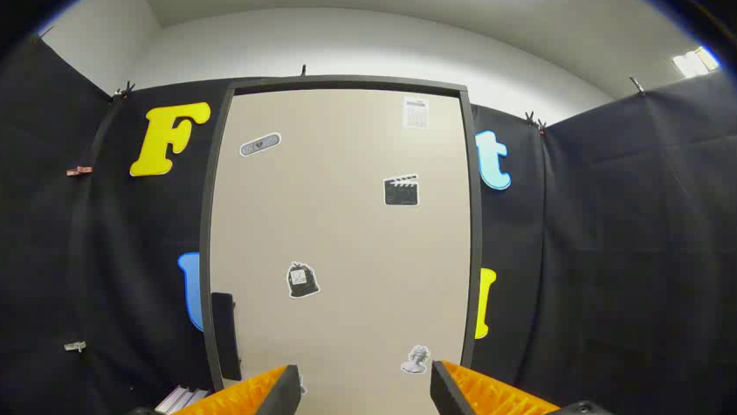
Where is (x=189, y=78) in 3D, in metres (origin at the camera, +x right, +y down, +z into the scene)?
(-0.718, -0.646, 0.896)

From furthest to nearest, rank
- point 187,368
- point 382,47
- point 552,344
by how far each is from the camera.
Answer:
point 382,47, point 552,344, point 187,368

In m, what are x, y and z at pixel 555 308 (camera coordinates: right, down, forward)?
(0.744, 0.426, 0.883)

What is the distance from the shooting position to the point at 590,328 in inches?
27.70

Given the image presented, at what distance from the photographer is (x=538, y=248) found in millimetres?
952

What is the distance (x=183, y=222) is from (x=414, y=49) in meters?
1.258

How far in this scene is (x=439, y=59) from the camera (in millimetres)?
1169

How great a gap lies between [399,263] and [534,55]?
76.37 inches

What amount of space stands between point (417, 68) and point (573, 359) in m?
1.509

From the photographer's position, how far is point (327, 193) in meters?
0.349

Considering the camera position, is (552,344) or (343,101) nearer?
(343,101)

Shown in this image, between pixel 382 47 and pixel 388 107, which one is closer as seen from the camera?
pixel 388 107

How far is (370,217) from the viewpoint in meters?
0.346

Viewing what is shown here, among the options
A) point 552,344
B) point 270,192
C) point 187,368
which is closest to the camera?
point 270,192

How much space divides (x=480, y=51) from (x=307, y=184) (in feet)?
4.872

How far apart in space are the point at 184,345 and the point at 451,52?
178.8 centimetres

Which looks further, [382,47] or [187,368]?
[382,47]

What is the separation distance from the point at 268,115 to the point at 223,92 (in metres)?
0.722

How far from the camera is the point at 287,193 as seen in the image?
1.133 ft

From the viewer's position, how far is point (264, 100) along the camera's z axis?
1.234ft

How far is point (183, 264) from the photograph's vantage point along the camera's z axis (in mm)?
726

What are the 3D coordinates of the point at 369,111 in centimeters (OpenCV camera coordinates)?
(0.2, -15.5, 38.0)

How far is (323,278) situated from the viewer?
0.326 metres
